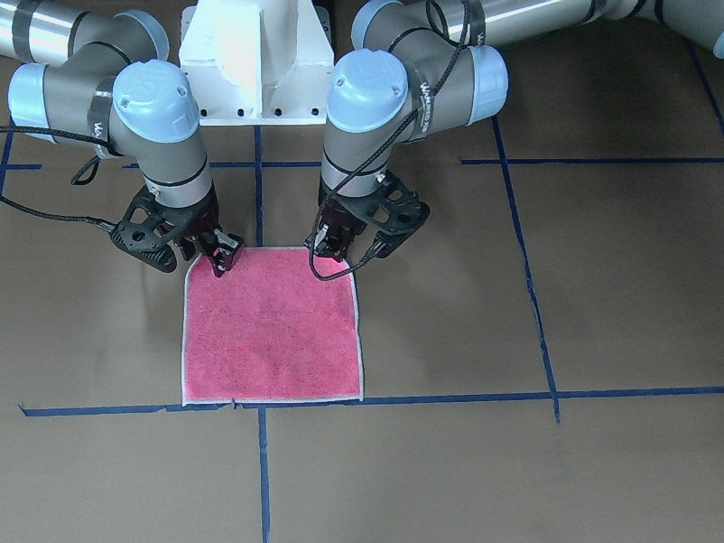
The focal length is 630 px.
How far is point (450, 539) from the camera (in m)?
0.78
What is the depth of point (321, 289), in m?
0.91
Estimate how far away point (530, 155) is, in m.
1.02
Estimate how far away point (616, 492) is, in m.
0.81
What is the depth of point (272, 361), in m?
0.86
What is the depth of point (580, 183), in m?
1.01
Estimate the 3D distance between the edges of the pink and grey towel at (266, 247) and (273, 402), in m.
0.24
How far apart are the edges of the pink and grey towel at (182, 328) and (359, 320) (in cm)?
24.8
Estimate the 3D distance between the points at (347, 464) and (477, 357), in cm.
24.2
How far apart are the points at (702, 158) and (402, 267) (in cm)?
56.2
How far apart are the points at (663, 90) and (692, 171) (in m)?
0.18
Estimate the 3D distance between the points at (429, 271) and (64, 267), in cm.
53.2
